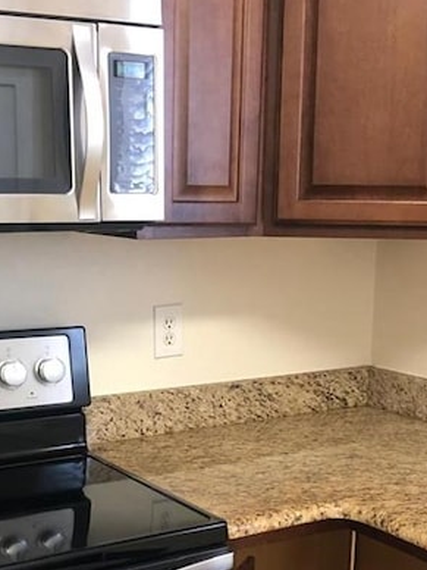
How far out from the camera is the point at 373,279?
2.52 meters

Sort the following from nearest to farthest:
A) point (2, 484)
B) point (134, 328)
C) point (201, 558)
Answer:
point (201, 558) < point (2, 484) < point (134, 328)

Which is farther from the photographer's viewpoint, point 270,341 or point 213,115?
point 270,341

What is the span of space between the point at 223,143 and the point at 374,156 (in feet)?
0.94

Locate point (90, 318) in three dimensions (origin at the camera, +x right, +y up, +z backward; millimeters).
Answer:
(-253, -68, -2105)

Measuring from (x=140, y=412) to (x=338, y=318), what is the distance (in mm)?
583

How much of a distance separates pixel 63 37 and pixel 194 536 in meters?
0.79

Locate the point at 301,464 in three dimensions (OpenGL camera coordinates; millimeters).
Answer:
(172, -348, -1965)

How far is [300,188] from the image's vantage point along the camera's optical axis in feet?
6.49

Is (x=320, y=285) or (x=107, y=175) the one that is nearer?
(x=107, y=175)

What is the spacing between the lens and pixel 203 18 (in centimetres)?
184

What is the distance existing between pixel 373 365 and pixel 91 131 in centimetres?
115

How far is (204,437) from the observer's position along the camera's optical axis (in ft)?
7.16

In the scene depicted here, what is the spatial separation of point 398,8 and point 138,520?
1.03m

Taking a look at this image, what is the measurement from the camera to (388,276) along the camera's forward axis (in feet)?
8.16

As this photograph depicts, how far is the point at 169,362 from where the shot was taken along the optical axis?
222cm

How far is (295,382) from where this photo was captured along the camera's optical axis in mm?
2393

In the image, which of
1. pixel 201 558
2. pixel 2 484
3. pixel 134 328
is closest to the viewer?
pixel 201 558

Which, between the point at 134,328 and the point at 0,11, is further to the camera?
the point at 134,328

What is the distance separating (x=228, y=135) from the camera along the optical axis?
1.91 meters

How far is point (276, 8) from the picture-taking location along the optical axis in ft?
6.38

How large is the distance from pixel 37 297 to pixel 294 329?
0.66m

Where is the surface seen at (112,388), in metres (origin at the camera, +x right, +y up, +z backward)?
(-0.21, -0.22, -2.14)
